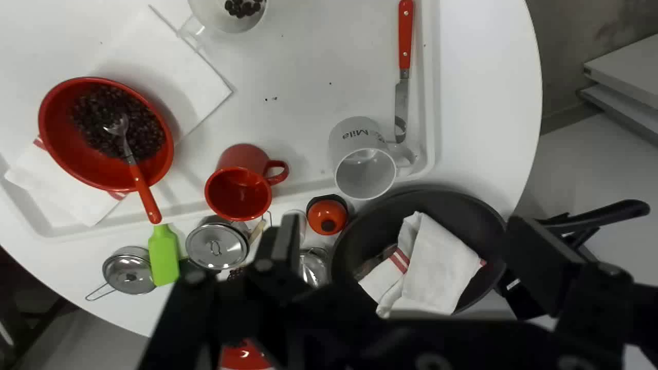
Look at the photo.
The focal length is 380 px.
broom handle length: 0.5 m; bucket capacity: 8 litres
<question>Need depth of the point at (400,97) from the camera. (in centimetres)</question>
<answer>52.3 centimeters</answer>
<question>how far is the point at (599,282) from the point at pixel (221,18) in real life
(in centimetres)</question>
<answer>46.7 centimeters</answer>
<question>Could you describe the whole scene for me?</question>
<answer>A round white table is seen from above, holding a pale tray and an assortment of kitchen items. There is a red bowl of dark beans or similar pieces with a red-handled spoon, a red mug, a white mug, a red-handled knife and a black pan with a white cloth in it. Dark, blurry gripper parts cover the bottom of the view.</answer>
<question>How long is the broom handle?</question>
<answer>The broom handle is 0.5 m long.</answer>
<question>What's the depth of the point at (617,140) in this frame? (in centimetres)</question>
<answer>110.5 centimeters</answer>
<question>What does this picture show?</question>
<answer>It shows a white table with kitchenware on it, including a red bowl, mugs and a black pan, viewed from above past a dark gripper.</answer>
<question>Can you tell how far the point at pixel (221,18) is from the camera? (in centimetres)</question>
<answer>45.7 centimeters</answer>
